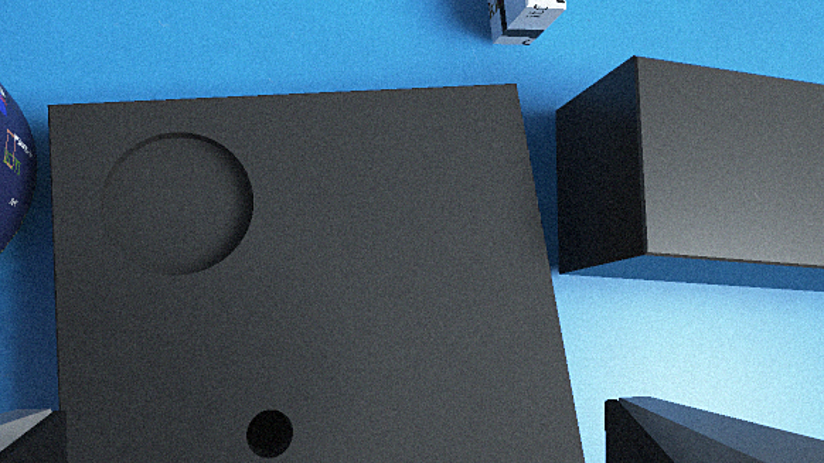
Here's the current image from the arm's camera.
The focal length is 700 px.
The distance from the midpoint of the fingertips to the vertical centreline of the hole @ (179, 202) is 6.5 centimeters.
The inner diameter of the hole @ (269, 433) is 1.2 centimeters.
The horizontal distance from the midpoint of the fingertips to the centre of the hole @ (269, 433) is 0.9 centimeters.
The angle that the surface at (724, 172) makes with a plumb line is 90 degrees.
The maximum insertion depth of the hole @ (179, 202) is 0.5 centimeters.
